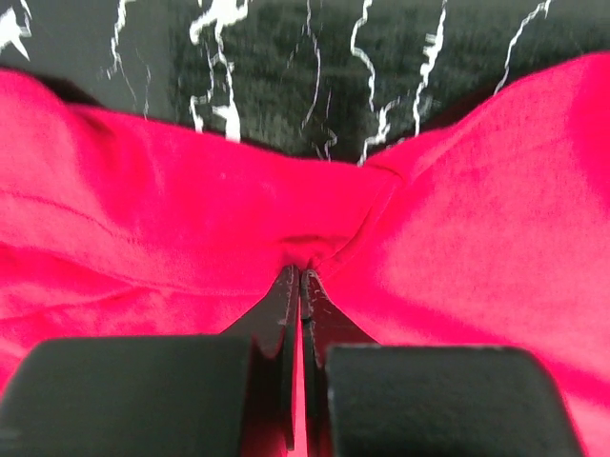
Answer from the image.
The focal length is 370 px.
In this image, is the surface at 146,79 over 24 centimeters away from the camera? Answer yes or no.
No
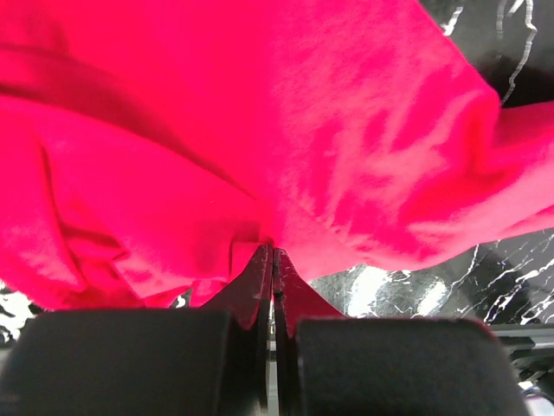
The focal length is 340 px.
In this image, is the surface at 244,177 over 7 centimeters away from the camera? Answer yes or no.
Yes
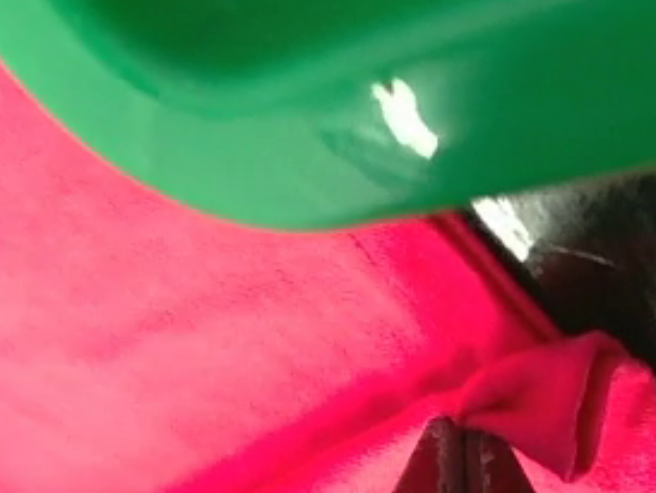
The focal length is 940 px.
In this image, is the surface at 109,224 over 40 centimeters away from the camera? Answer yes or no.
No
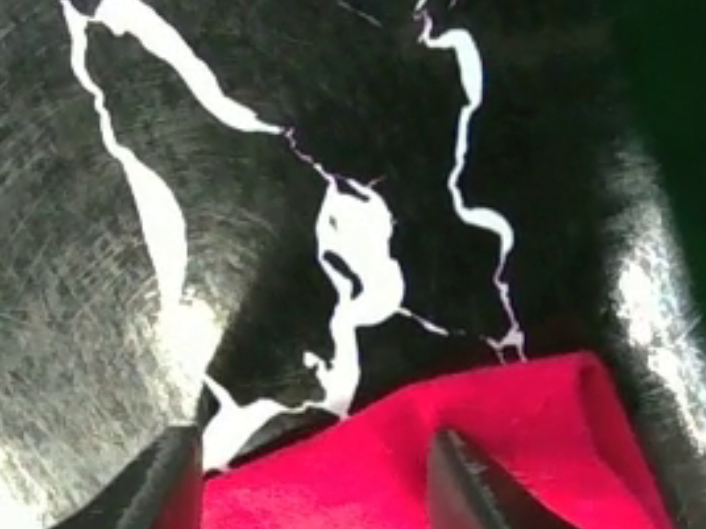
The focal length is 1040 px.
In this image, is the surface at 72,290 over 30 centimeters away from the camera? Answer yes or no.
No
